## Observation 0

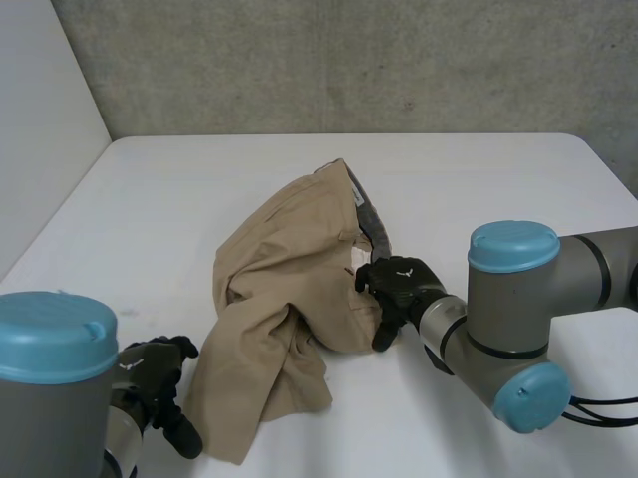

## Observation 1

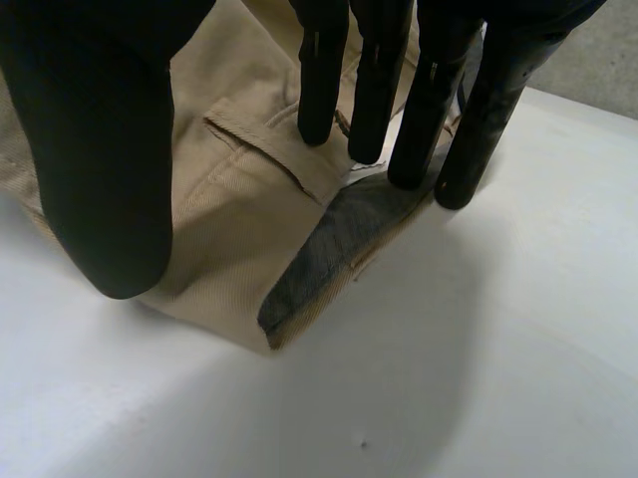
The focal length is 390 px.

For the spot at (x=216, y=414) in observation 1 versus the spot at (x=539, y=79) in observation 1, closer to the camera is the spot at (x=216, y=414) in observation 1.
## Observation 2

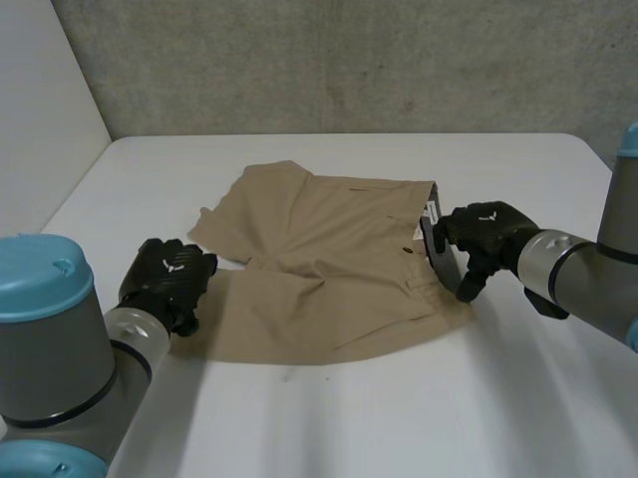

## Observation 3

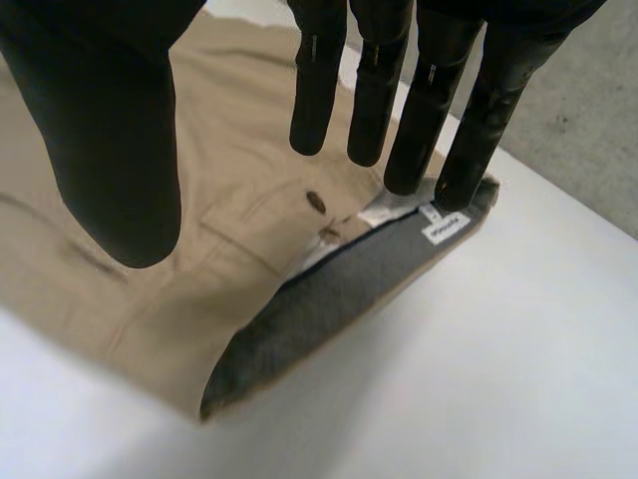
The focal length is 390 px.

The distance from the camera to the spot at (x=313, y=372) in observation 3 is 20 cm.
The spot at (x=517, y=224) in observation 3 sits 41 cm from the camera.
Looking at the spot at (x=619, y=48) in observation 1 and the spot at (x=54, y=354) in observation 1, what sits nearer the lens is the spot at (x=54, y=354) in observation 1.
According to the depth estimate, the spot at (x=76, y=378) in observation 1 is 17 cm from the camera.
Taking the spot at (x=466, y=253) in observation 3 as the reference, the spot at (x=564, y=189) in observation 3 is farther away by 24 cm.
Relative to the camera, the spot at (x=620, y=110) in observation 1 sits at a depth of 52 cm.
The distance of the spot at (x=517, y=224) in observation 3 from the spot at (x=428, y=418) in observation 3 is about 28 cm.
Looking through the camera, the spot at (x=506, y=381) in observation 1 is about 19 cm away.
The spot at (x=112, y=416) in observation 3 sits 15 cm from the camera.
